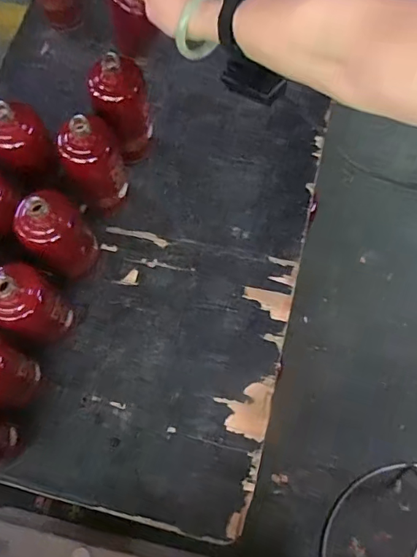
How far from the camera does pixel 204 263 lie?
28.59 inches

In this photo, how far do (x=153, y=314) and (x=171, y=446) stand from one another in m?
0.194

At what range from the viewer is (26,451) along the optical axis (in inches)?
24.29

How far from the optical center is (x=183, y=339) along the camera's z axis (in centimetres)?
69.0

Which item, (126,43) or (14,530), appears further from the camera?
(126,43)

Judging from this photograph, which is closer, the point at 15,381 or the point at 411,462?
the point at 15,381

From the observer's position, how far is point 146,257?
728 mm

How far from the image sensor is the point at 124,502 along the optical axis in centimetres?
61.6

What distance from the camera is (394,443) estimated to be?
3.136 feet

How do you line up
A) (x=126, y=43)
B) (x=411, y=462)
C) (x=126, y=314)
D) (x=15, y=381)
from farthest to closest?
(x=411, y=462) → (x=126, y=43) → (x=126, y=314) → (x=15, y=381)

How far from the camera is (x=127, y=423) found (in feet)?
2.128

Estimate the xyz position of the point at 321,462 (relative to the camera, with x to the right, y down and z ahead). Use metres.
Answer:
(0.230, 0.377, 0.937)

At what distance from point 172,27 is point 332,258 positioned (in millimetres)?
664

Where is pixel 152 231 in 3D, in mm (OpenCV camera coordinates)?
(-91, -76, 740)

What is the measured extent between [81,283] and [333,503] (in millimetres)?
656

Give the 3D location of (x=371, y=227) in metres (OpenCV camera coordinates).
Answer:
(0.375, -0.116, 1.071)

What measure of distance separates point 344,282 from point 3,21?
1181 mm

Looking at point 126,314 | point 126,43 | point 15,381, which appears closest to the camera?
point 15,381

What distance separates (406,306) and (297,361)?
0.297 metres

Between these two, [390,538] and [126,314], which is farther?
[390,538]

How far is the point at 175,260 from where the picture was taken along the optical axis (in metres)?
0.728

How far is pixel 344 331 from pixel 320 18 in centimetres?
81.2

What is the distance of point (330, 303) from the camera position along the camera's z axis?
3.489 feet
